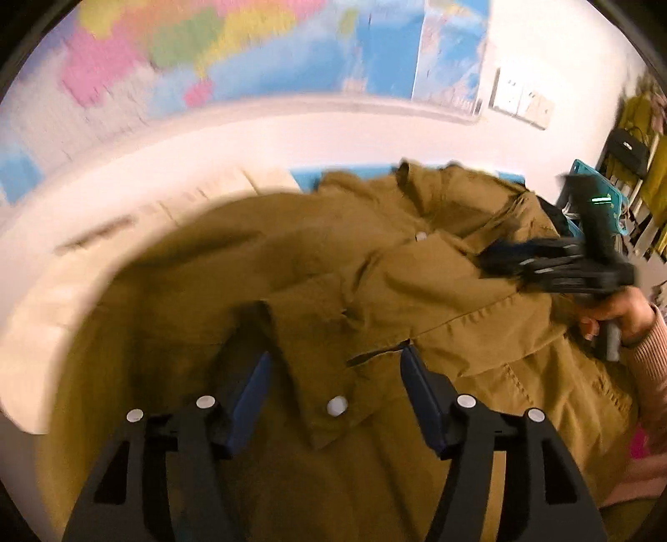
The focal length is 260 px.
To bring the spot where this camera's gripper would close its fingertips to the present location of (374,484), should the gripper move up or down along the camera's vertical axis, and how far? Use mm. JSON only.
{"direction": "down", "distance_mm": 101}

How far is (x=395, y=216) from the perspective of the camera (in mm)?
288

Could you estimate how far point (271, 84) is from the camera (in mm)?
221

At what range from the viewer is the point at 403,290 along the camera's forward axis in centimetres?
20.4

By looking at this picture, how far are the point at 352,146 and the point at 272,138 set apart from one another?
0.113m

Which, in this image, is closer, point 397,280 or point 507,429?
point 507,429

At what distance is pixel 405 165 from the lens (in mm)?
329

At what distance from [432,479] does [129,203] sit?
0.441 m

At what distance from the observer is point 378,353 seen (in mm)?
186

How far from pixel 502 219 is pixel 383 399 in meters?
0.293

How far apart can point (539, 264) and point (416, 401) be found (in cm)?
21.3

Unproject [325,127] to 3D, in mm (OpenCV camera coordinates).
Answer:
(-10, -207, 290)

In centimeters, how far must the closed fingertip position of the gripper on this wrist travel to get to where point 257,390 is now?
5.1

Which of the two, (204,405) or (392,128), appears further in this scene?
(392,128)

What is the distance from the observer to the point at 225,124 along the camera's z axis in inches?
9.44

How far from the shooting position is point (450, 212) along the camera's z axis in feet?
1.017

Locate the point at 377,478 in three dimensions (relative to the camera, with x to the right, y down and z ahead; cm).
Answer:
(3.0, 13.2, 13.9)

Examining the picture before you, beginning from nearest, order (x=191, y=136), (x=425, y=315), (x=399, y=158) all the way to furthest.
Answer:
(x=425, y=315), (x=191, y=136), (x=399, y=158)

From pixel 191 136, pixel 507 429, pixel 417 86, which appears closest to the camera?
pixel 507 429

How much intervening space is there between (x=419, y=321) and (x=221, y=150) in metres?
0.292

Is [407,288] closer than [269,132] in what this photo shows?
Yes

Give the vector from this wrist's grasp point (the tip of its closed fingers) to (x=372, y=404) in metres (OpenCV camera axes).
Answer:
(0.028, 0.050, 0.039)

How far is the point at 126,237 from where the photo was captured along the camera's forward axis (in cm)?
18.7

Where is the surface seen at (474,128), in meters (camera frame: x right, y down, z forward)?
(0.255, -0.286, 0.348)

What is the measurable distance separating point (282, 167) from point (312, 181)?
46 millimetres

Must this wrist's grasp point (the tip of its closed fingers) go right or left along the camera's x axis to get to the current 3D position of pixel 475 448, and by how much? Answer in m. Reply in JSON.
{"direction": "right", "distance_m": 0.039}

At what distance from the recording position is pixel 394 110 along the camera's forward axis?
0.295m
